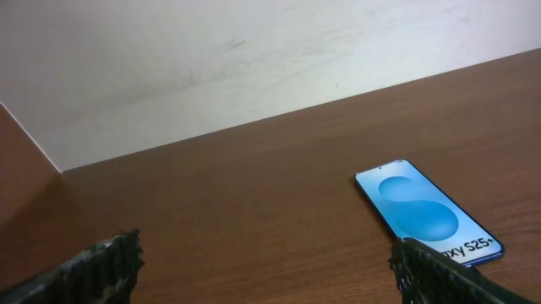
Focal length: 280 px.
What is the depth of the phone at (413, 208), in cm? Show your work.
Real size: about 15.2 cm
Endpoints: (370, 170), (476, 264)
Size in pixels = sqrt((476 - 370)^2 + (264 - 170)^2) = 142 px
Distance from the camera = focal length * real size / size in pixels = 280 * 15.2 / 142 = 30.0 cm
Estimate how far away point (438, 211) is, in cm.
27.8
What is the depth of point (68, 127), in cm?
62.9
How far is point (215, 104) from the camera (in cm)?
60.8
